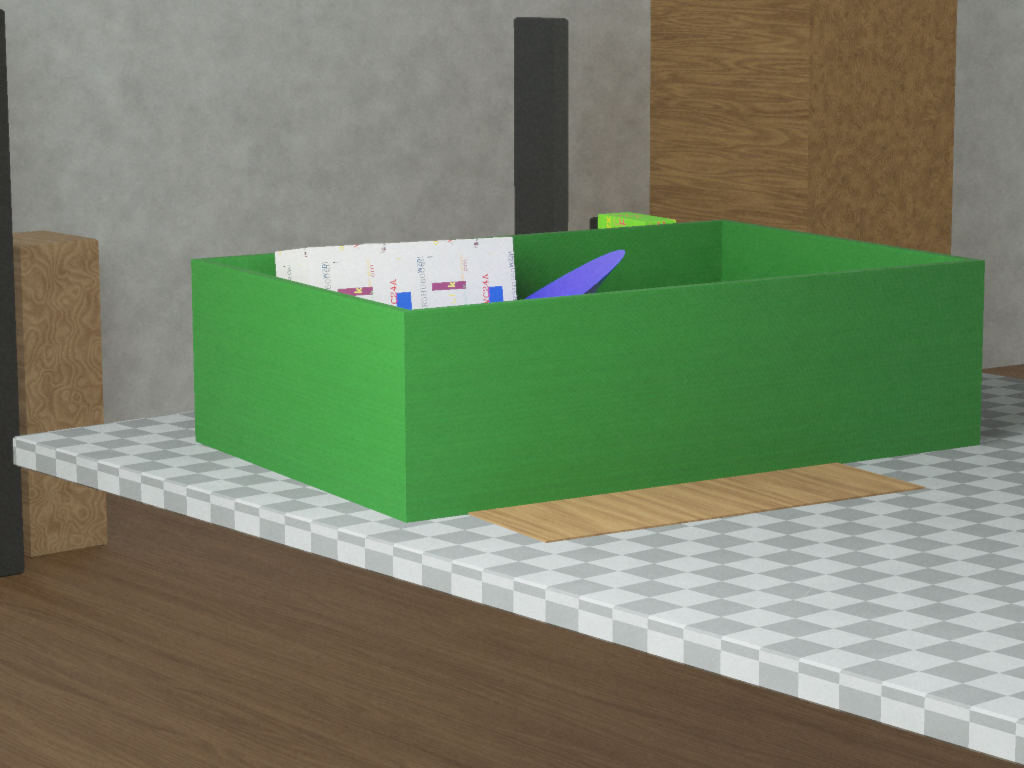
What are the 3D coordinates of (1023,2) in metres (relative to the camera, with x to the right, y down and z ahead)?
(1.261, -0.941, 6.588)

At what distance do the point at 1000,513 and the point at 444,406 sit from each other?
458 millimetres

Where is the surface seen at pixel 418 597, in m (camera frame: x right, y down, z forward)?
(-0.156, 0.356, 4.451)

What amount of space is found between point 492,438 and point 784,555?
27.8cm

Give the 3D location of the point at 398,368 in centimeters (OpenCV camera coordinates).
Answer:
(-9.0, -1.2, 212.1)

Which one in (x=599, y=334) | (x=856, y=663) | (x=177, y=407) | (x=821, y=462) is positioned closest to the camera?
(x=856, y=663)

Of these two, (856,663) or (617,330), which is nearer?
(856,663)

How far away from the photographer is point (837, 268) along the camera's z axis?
2579mm

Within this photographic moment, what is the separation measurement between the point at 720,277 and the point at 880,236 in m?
2.791

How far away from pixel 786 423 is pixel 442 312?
36.5 cm

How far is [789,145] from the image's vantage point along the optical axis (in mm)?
5339

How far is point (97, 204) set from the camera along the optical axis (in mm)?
5335

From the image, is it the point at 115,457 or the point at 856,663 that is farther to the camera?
the point at 115,457

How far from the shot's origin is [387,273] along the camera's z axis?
7.964ft

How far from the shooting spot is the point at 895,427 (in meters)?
2.386

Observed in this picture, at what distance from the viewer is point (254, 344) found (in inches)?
92.26

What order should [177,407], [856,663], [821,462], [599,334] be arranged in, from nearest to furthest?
[856,663]
[599,334]
[821,462]
[177,407]

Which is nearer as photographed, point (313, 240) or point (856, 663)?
point (856, 663)

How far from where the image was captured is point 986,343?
668.4cm

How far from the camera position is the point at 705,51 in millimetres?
5490

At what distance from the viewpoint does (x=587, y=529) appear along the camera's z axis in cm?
210.1

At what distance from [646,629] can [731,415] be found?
1.544 feet

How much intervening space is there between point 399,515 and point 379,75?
11.755 ft
